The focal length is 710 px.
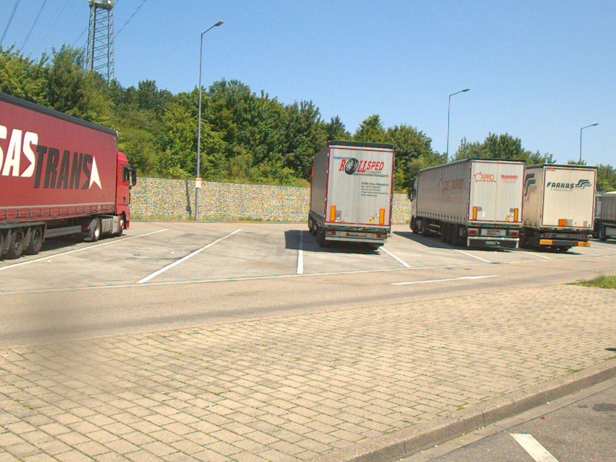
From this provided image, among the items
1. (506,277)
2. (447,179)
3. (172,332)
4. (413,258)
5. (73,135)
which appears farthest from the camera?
(447,179)

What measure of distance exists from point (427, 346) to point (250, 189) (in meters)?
45.1

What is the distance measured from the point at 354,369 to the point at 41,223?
633 inches

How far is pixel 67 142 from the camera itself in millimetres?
22249

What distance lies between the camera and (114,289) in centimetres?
1423

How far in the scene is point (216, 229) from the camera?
39.1m

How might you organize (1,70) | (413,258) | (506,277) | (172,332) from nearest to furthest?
(172,332) < (506,277) < (413,258) < (1,70)

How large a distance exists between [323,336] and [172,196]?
40.4 metres

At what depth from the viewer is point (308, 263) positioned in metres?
22.0

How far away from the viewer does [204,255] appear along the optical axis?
22.8m

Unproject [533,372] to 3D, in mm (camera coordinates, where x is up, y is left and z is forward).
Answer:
(-1279, -2138, 6716)

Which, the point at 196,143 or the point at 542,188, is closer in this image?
the point at 542,188

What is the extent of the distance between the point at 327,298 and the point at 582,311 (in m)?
4.33

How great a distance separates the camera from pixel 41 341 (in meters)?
8.08

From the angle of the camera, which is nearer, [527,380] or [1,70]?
[527,380]

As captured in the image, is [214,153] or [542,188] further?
[214,153]

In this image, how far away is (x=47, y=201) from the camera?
20.7 metres

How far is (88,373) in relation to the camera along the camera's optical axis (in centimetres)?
611

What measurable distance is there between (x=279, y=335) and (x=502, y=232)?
84.4 feet

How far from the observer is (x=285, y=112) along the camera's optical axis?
60.0 m

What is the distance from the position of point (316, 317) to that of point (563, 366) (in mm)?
3445

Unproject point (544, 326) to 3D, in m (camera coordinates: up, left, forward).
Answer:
(-1.22, -3.17, 9.48)

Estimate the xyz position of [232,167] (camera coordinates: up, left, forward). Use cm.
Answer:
(456, 577, 5405)
